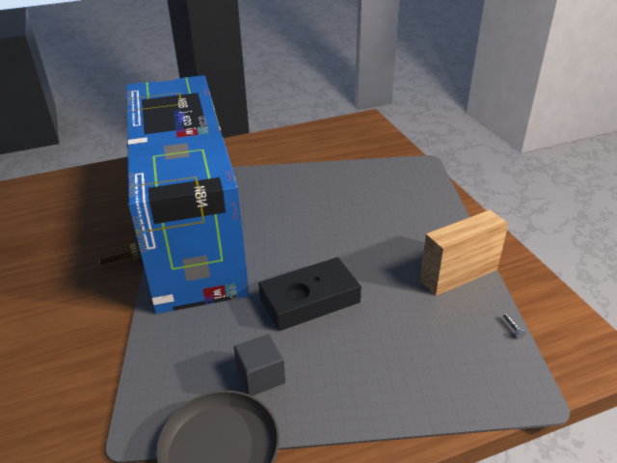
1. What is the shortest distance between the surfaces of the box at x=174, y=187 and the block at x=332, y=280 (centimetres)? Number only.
1.0
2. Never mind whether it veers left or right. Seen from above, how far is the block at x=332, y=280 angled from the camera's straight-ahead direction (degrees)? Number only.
66
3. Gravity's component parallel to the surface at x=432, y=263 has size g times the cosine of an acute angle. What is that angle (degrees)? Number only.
0
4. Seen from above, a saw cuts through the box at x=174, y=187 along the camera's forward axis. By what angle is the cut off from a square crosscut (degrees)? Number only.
76
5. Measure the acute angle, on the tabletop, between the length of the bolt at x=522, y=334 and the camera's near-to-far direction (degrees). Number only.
18
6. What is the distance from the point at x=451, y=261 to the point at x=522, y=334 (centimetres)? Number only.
8.8
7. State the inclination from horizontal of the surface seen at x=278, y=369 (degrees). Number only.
90
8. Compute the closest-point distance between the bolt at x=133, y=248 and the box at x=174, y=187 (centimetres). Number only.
1.2
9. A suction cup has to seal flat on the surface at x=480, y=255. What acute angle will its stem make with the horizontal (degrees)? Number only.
0
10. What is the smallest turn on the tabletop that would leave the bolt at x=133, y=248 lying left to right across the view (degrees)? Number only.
25
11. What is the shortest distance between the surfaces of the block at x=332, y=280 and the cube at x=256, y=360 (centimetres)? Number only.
3.1
